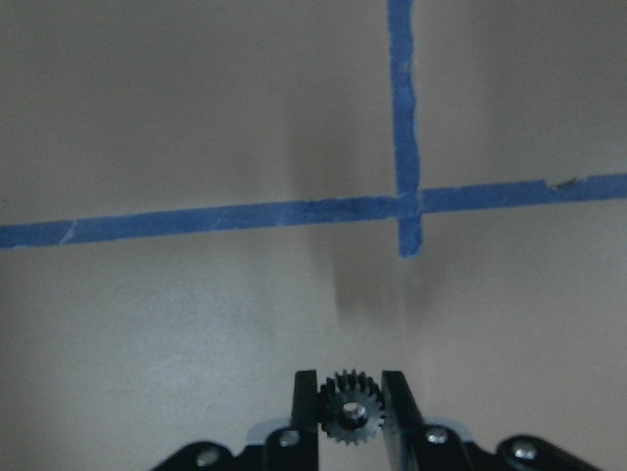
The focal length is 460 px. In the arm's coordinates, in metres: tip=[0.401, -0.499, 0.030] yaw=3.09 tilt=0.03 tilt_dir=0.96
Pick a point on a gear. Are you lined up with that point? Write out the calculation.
Gear: at (351, 399)
Where the gripper would land: (349, 399)
Error right in the picture ≈ 0.000 m
Error up in the picture ≈ 0.011 m
Picture right, in the arm's axes = (cos(yaw), sin(yaw)) = (cos(3.09), sin(3.09)) = (-0.999, 0.052)
Picture up, in the arm's axes = (-sin(yaw), cos(yaw)) = (-0.052, -0.999)
Move = error right × picture right + error up × picture up = 0.000 × (-0.999, 0.052) + 0.011 × (-0.052, -0.999) = (-0.001, -0.011) m
Target = tip + move = (0.401, -0.499) + (-0.001, -0.011) = (0.400, -0.510) m
Distance to move = √((-0.001)² + (-0.011)²) = 0.011 m
Lined up (within 0.02 m)? 0.011 < 0.02, so yes
